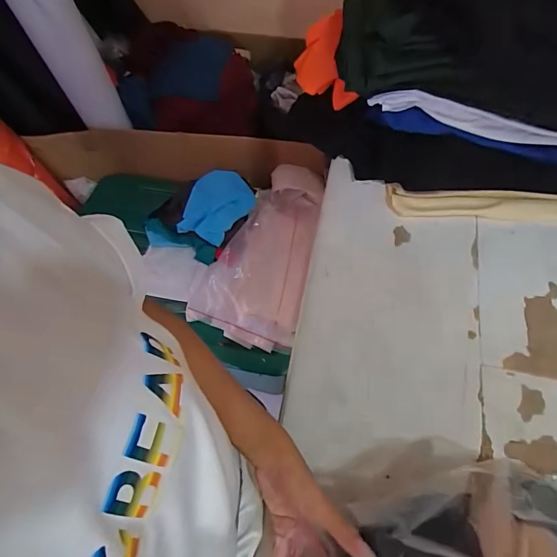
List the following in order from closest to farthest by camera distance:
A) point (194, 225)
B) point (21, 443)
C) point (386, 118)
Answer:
point (21, 443) → point (386, 118) → point (194, 225)

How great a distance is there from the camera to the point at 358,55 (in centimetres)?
51.5

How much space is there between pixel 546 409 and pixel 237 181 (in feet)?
2.409

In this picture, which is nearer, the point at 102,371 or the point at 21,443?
the point at 21,443

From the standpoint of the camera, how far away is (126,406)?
212 mm

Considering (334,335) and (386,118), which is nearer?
(334,335)

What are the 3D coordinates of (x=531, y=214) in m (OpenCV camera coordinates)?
(0.359, -0.091, 0.578)

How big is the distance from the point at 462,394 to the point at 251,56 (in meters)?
1.220

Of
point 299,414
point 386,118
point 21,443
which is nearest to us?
point 21,443

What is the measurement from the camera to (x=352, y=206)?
59.9 centimetres

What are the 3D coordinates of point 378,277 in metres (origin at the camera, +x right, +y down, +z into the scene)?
(0.135, -0.002, 0.547)

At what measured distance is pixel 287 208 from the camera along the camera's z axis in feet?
3.273

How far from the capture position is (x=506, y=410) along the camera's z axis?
18.05 inches

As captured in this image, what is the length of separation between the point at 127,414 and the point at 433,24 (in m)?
0.535

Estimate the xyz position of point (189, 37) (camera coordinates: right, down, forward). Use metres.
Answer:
(-0.265, -0.717, 1.209)

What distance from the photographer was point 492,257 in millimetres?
554

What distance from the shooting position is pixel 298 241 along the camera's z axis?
2.983 feet

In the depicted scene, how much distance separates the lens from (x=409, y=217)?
587 millimetres

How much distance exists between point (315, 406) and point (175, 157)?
831 mm

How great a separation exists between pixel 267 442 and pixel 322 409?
0.370ft

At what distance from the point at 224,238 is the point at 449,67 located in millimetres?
586

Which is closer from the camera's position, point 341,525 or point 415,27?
point 341,525

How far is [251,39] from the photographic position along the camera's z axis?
1.257 m
